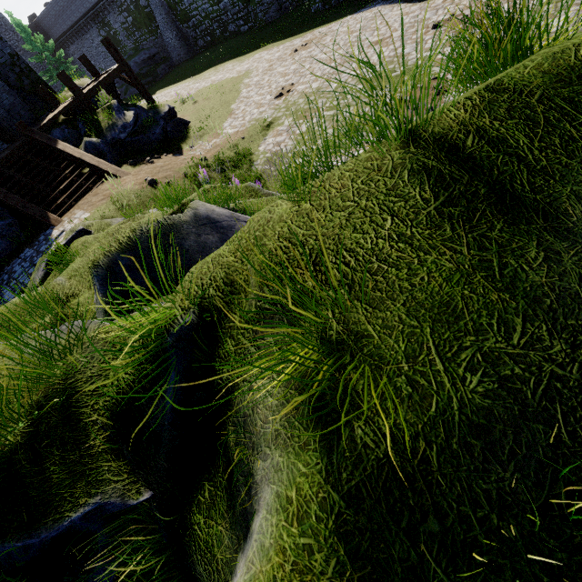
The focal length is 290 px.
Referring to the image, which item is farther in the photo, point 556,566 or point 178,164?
point 178,164

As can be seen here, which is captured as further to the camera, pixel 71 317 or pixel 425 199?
pixel 71 317

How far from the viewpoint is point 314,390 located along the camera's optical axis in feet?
4.02

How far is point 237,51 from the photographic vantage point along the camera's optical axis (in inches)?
935

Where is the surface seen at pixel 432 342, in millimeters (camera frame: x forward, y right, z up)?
(1328, 645, -234)

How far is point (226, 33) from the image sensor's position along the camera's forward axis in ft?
97.9

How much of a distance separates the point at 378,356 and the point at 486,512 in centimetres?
70

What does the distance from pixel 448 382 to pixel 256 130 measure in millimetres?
14272

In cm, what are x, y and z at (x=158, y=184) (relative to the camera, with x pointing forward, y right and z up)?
(1117, -508, 410)

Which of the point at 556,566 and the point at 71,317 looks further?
the point at 71,317

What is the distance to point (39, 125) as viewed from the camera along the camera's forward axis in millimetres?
13578

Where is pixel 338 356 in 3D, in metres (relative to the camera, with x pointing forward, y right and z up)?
(1.46, 0.24, -0.33)

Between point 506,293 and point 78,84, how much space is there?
959 inches

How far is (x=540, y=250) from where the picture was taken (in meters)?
1.41

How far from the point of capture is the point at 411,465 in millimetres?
1189

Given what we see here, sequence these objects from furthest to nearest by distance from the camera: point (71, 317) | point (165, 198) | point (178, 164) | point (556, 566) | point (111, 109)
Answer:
1. point (111, 109)
2. point (178, 164)
3. point (165, 198)
4. point (71, 317)
5. point (556, 566)

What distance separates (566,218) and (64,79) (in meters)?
19.0

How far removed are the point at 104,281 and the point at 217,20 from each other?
37189 mm

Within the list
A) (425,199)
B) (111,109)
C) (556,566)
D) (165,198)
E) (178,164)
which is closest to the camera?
(556,566)

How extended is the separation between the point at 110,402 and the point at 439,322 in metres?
2.23

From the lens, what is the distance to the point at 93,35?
37938 mm

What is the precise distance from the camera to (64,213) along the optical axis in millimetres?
11414

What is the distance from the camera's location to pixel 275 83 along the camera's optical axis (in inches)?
611
